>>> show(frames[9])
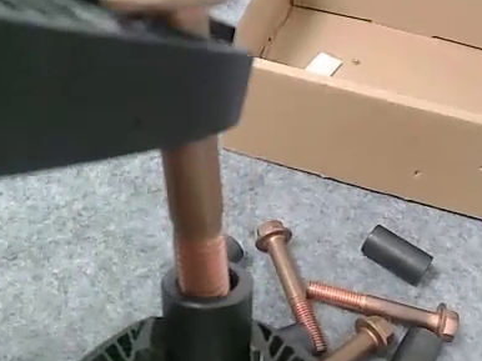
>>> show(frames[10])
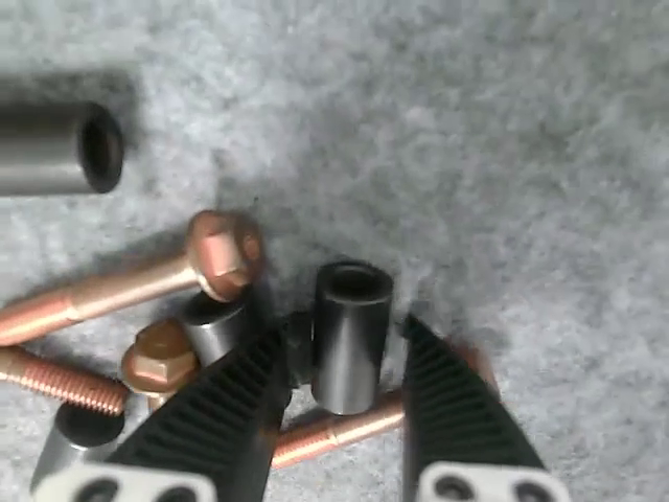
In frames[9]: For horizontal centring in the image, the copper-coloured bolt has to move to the left.
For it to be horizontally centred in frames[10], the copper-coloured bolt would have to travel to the right.
